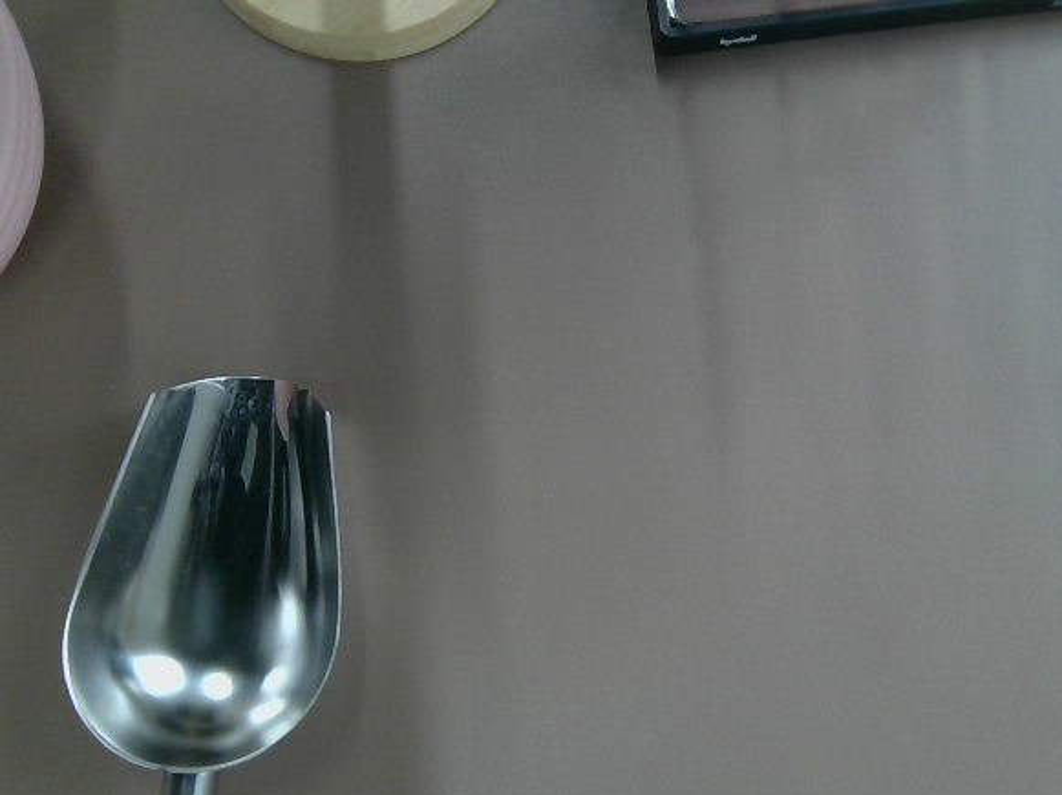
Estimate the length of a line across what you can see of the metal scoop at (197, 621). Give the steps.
Actual size ~ 9.4 cm
Endpoints: (77, 585), (330, 662)
Apparent size = sqrt((330 - 77)**2 + (662 - 585)**2) = 264 px
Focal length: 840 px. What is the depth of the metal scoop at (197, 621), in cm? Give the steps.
Depth = focal length * actual size / apparent size = 840 * 9.4 / 264 = 29.9 cm
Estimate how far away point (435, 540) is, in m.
0.35
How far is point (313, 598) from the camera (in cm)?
31.9
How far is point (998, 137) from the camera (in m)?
0.36
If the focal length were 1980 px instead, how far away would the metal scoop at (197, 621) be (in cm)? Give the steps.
Depth = focal length * actual size / apparent size = 1980 * 9.4 / 264 = 70.5 cm
